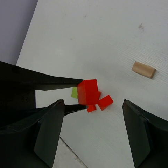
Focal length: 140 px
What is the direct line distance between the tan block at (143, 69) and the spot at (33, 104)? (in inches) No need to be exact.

10

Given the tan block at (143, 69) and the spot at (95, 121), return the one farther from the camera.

spot at (95, 121)

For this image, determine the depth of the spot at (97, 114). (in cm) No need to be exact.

42

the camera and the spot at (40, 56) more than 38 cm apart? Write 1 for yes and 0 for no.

1

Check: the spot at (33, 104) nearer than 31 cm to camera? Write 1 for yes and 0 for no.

1

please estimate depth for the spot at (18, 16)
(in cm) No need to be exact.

63

